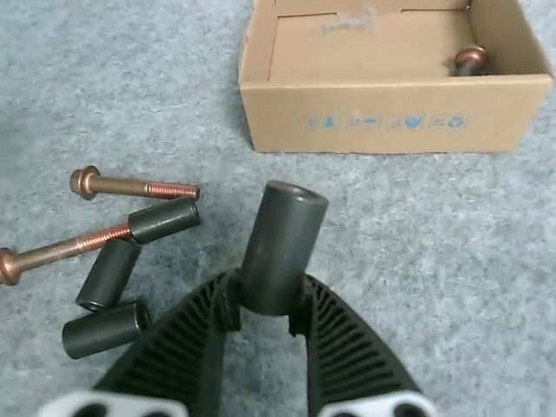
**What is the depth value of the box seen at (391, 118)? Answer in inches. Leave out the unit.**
8.3

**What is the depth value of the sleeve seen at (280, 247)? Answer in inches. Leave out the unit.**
4.3

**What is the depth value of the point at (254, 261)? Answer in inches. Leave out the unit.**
4.4

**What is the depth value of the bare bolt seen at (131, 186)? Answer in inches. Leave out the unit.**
8.9

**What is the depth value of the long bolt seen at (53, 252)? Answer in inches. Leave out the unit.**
8.2

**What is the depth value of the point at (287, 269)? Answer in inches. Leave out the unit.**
4.4

